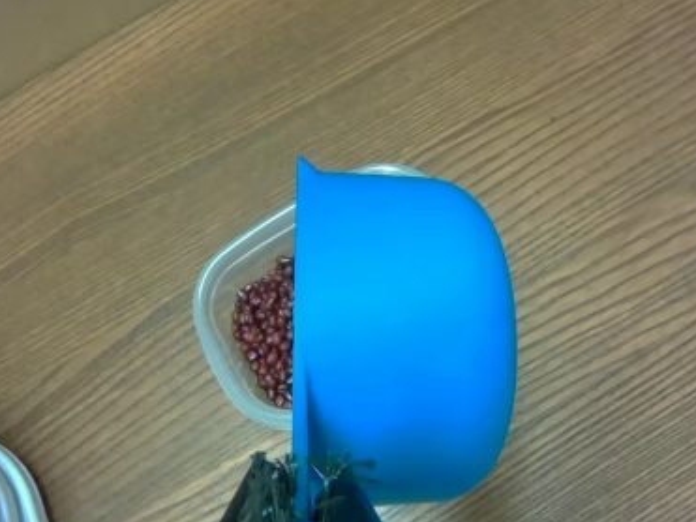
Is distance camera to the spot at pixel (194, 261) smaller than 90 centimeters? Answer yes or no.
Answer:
Yes
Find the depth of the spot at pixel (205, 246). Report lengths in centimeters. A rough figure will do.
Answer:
44 centimeters
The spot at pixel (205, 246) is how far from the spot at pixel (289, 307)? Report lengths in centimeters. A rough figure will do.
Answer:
11 centimeters
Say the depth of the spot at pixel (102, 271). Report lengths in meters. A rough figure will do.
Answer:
0.44 meters
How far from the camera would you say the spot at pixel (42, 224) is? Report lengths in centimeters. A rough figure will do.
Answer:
46 centimeters
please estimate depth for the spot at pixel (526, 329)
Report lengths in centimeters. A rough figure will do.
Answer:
39 centimeters
